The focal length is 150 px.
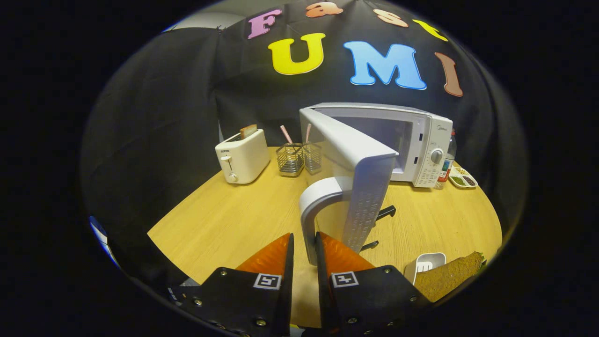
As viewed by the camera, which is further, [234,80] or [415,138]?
[234,80]

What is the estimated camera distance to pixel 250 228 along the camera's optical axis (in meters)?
0.316

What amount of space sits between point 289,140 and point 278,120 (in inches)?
9.84

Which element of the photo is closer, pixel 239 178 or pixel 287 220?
pixel 287 220

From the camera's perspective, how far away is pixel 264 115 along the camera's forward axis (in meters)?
0.750

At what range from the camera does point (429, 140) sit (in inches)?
10.72

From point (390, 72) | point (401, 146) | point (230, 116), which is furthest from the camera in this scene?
point (230, 116)

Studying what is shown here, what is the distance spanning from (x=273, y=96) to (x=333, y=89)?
0.303 metres

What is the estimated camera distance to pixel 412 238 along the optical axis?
226mm

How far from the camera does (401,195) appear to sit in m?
0.352

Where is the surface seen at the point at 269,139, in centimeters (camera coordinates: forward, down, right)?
(82.7, -22.5, -19.4)

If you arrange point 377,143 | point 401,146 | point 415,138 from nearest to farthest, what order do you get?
1. point 377,143
2. point 415,138
3. point 401,146

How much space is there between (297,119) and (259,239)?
64.2 cm

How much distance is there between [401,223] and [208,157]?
3.266 feet

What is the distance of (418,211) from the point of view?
28.5cm

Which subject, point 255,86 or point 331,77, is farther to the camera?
point 255,86

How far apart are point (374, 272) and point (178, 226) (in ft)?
1.610

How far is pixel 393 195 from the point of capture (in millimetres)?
360

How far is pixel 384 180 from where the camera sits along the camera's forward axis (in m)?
0.099

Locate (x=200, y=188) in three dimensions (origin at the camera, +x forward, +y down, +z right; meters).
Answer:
(0.510, 0.063, -0.412)

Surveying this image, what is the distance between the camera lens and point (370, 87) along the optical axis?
0.521 meters

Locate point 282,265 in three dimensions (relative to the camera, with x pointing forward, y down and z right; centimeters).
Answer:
(8.7, 7.1, -1.4)

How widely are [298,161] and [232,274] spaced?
48.1 cm
